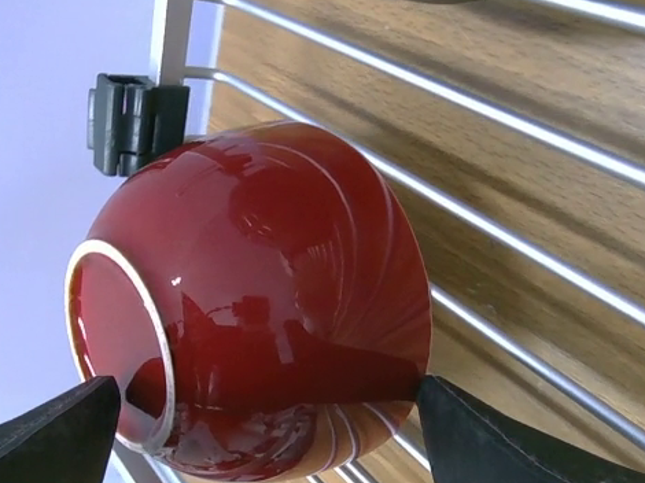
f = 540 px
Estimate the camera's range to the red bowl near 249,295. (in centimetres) Roughly 12.1 centimetres from the viewpoint.
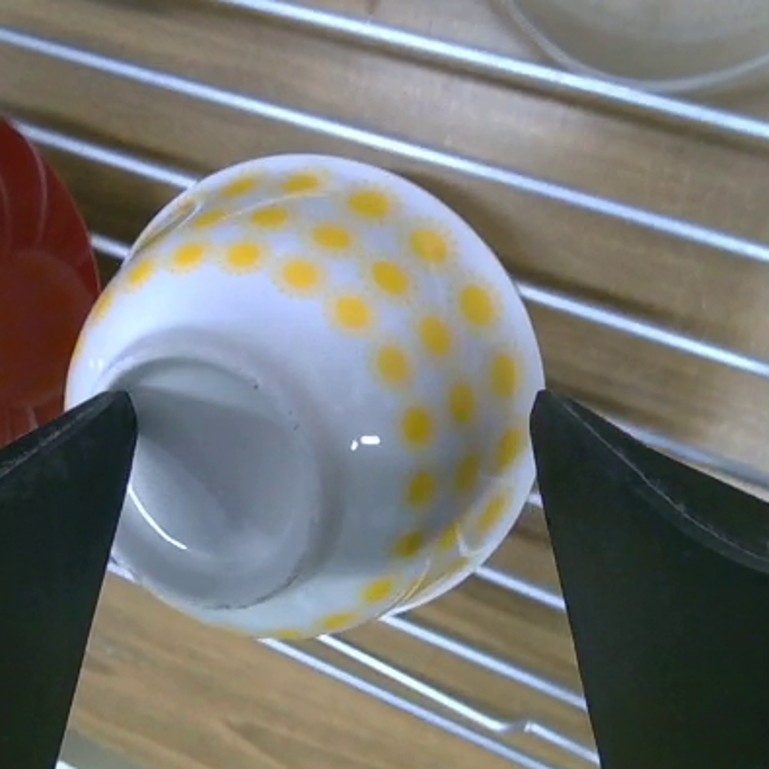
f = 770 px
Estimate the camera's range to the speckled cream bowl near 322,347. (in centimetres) Roughly 13.5 centimetres from the viewpoint.
